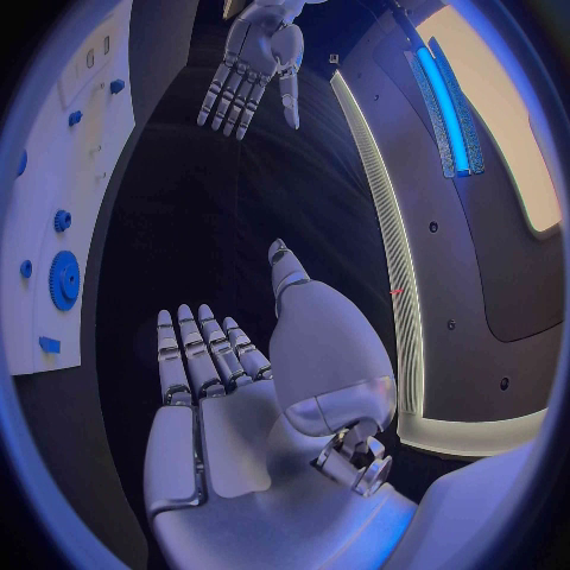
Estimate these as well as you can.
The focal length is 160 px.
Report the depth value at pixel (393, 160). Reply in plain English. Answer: Looking through the camera, pixel (393, 160) is about 1.09m away.
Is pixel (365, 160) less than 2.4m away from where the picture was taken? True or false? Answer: true
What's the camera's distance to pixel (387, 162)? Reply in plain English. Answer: Along the camera's viewing axis, pixel (387, 162) is 1.14m out.
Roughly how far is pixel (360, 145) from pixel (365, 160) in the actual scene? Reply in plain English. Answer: The direct distance between pixel (360, 145) and pixel (365, 160) works out to 0.20m.
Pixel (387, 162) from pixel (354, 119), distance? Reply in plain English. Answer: The 3D distance between pixel (387, 162) and pixel (354, 119) comes to 0.74m.
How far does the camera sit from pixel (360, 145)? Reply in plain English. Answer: In camera coordinates, pixel (360, 145) has a depth of 1.37m.
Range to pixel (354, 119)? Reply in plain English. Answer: Looking through the camera, pixel (354, 119) is about 1.42m away.
